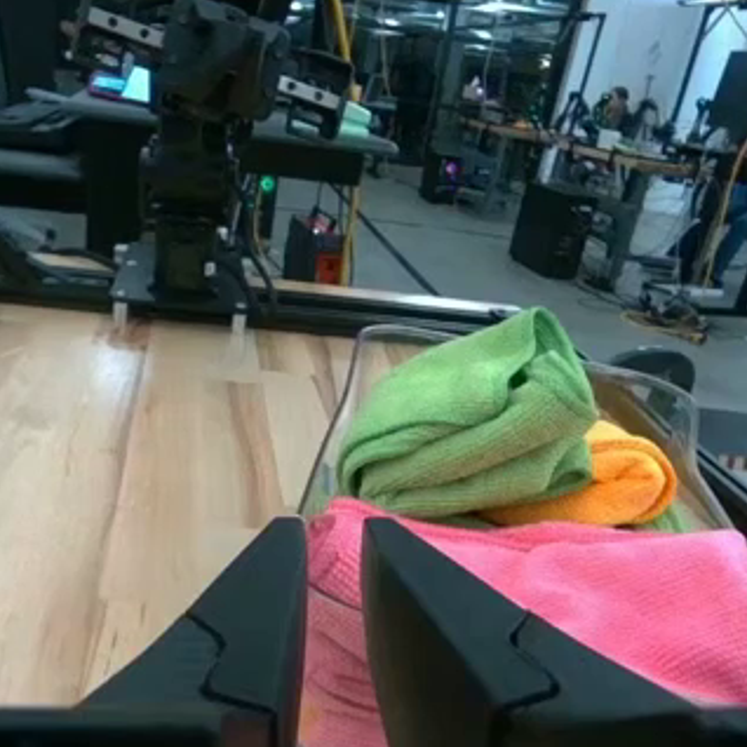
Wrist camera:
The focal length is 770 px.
The vertical direction in the picture that takes the pink towel at (x=677, y=600) to the green towel at (x=473, y=421) is up.
With respect to the green towel at (x=473, y=421), the pink towel at (x=677, y=600) is positioned to the right in the frame.
